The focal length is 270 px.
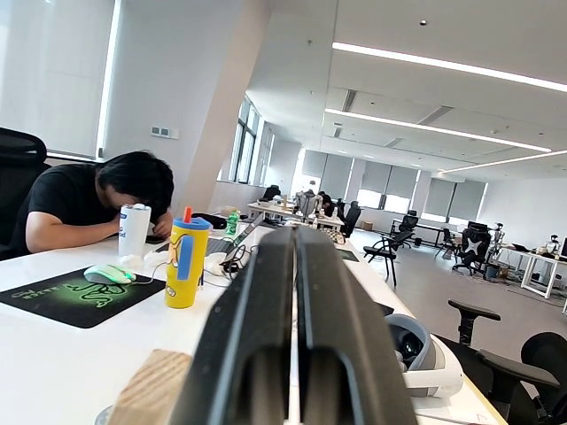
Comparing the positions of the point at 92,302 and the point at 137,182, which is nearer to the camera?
the point at 92,302

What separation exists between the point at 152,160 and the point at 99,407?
955 mm

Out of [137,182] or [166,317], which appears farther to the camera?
[137,182]

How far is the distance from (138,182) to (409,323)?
3.401ft

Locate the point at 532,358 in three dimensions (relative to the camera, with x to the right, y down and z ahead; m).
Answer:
(1.060, 0.581, 1.152)

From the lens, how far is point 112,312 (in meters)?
0.576

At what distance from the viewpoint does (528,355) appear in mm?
1184

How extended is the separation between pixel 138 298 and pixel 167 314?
102mm

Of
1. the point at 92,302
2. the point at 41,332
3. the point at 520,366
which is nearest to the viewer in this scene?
the point at 41,332

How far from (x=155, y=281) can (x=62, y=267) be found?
0.242m

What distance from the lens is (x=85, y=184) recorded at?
3.383 feet

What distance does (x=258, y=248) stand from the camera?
8.1cm

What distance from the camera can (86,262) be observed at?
2.641 ft

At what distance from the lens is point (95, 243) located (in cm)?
98.9

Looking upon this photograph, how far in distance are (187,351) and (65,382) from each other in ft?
0.575

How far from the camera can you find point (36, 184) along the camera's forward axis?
3.075 ft

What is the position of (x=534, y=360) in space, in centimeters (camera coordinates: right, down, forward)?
(105.5, 58.6, 113.8)

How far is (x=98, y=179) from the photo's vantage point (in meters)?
1.049

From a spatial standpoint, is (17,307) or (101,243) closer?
(17,307)

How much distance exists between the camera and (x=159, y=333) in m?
0.534

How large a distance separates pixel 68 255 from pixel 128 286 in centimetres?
29.9

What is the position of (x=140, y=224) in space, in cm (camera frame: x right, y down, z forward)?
(-50.1, 0.0, 91.1)

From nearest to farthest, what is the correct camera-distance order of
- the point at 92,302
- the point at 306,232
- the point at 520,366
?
the point at 306,232 → the point at 92,302 → the point at 520,366
